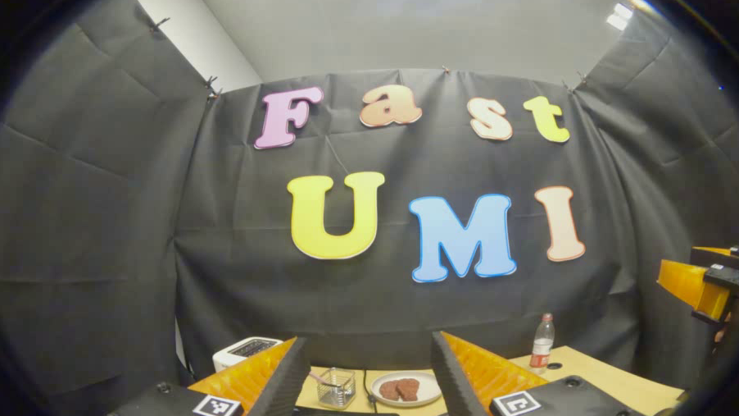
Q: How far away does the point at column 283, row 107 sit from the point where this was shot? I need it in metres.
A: About 1.112 m.
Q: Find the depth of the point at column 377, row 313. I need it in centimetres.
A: Estimated at 82.2 cm.
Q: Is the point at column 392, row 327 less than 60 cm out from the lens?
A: No
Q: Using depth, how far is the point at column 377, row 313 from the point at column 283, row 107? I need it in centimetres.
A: That's roughly 108.6 cm.
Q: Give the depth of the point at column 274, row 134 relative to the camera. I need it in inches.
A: That's 42.0 in.
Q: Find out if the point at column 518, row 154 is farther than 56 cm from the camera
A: Yes
